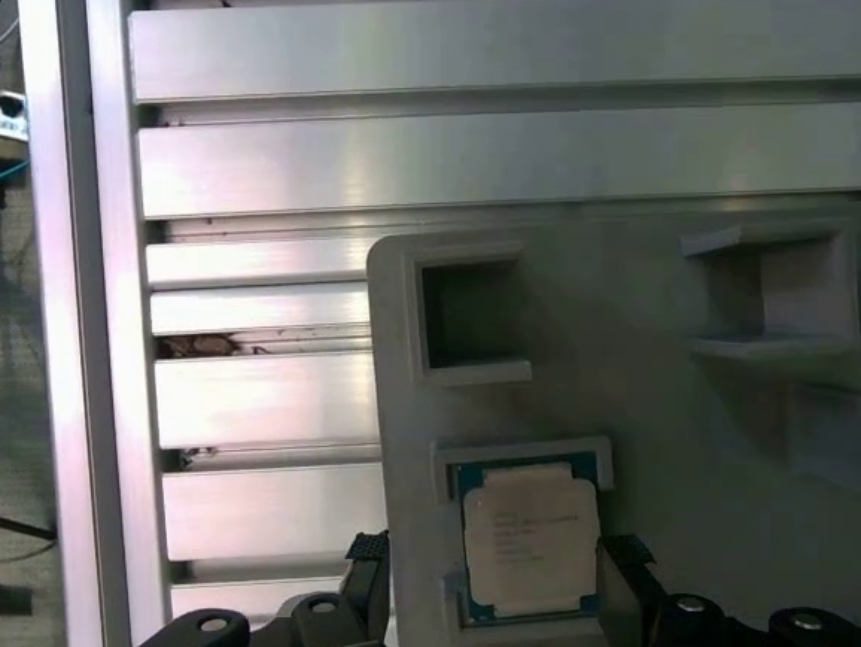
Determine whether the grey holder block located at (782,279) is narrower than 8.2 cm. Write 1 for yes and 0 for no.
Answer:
1
